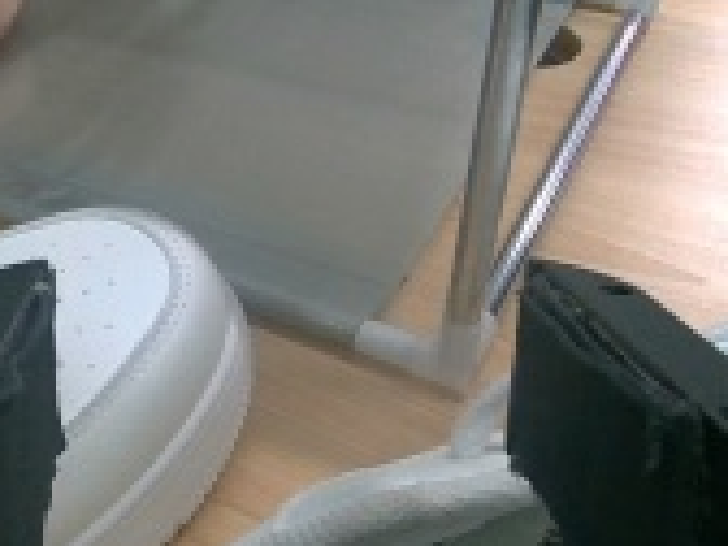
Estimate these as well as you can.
Question: checking depth order, the spot at 279,32 or the spot at 608,314 nearer the camera? Reply in plain English.
Answer: I'd say the spot at 608,314.

Question: For this image, determine the depth of the spot at 227,418. Give it in cm. Reply in plain English.
Answer: It's about 24.4 cm away.

Question: Compare the depth of the spot at 288,539 and the white sneakers at 127,366; which is closer to the camera? Reply in plain English. Write None for anything that's not in the picture.
Answer: The spot at 288,539 is nearer the lens.

